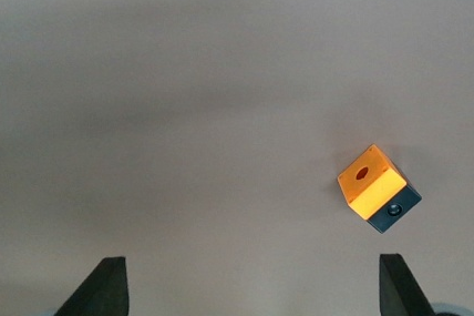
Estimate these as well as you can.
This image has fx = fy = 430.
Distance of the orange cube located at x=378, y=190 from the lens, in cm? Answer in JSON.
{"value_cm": 53}
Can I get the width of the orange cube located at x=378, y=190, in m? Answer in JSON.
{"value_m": 0.09}
